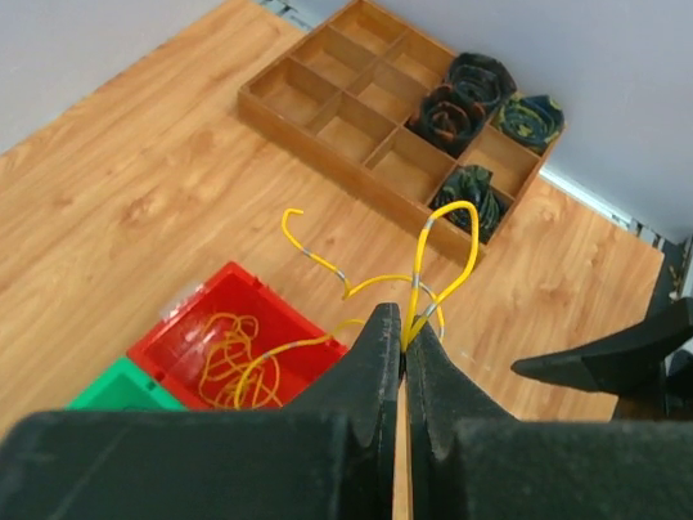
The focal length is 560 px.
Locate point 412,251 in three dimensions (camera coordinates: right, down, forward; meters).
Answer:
(0.078, -0.010, 0.646)

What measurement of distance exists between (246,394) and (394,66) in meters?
0.49

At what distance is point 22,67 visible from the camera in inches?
22.98

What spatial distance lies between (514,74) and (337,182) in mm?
298

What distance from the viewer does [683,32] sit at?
583 mm

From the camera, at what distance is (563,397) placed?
587mm

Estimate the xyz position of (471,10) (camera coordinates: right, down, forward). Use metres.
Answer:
(0.164, -0.327, 0.709)

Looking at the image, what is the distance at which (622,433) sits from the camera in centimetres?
3.3

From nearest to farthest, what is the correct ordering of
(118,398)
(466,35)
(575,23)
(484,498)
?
(484,498), (118,398), (575,23), (466,35)

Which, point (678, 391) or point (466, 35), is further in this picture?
point (466, 35)

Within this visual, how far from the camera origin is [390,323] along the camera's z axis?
0.13 meters

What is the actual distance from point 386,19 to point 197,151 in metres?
0.33

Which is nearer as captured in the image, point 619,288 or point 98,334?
point 98,334

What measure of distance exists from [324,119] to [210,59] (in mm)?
173

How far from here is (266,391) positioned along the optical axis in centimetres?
51.4

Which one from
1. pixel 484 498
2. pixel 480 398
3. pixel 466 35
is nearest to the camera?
pixel 484 498

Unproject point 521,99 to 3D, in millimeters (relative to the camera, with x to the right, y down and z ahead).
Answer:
(236, -216, 725)

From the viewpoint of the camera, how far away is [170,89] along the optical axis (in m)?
0.70

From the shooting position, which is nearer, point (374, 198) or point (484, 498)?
point (484, 498)

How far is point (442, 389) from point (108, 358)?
511 mm

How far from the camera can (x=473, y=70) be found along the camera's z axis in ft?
2.35

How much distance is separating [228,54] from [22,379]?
0.46m

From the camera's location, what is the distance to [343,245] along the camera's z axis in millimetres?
636
